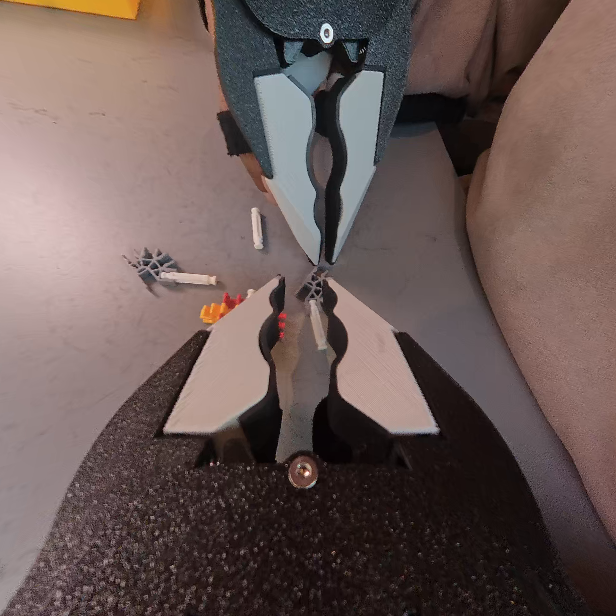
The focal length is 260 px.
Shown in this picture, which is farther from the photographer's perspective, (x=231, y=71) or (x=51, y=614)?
(x=231, y=71)

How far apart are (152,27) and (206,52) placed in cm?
6.1

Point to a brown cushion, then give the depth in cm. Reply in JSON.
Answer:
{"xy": [550, 233], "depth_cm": 17.1}

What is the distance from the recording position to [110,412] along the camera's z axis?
0.137 m

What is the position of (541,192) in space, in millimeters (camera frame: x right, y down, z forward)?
(158, -78, 175)

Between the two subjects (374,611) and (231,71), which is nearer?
(374,611)

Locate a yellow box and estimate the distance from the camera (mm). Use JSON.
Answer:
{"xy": [83, 7], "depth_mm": 247}

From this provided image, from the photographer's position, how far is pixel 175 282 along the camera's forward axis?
166mm

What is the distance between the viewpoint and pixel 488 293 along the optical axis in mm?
198

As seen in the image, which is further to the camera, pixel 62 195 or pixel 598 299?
pixel 62 195

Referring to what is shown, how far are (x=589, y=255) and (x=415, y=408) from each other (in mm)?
178

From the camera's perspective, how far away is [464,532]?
0.044 m

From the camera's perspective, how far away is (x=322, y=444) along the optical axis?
0.147m

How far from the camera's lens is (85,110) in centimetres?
20.9

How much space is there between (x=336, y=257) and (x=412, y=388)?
121 millimetres

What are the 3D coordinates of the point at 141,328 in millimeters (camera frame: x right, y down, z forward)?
(-100, 12, 155)

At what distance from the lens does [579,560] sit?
5.73 inches

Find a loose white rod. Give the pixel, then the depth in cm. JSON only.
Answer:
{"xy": [257, 228], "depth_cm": 18.7}

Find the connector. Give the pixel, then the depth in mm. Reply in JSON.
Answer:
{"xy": [312, 286], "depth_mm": 179}

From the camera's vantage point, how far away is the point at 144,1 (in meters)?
0.273

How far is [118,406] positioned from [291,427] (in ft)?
0.308
